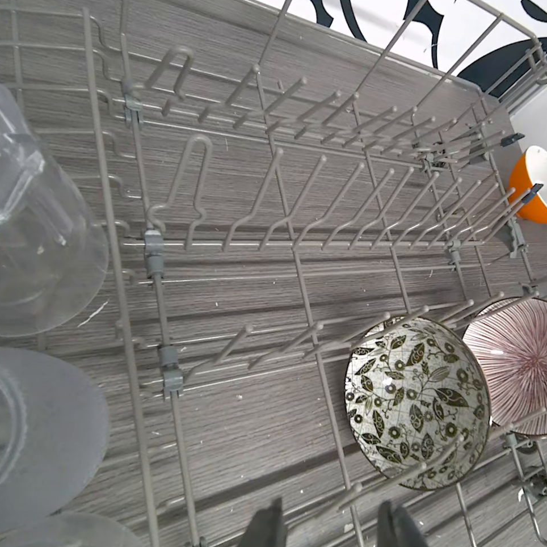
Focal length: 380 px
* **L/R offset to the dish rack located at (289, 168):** Left 4cm
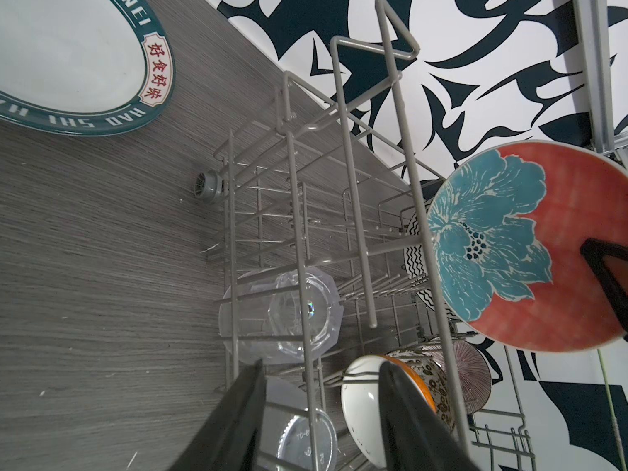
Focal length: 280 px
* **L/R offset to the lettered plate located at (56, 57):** Left 23cm
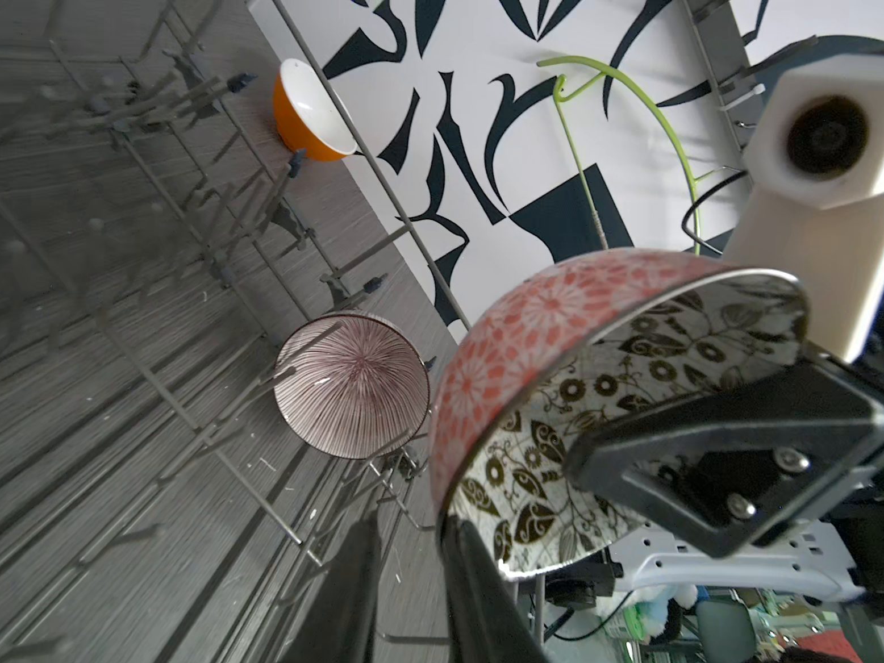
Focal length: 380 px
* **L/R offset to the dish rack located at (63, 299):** Left 21cm
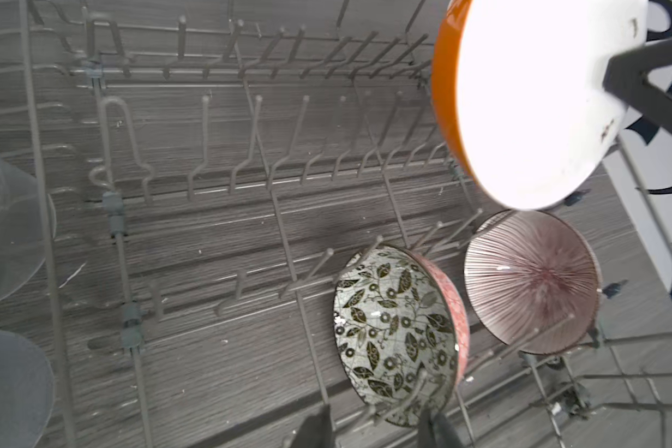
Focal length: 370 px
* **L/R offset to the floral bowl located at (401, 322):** Right 3cm
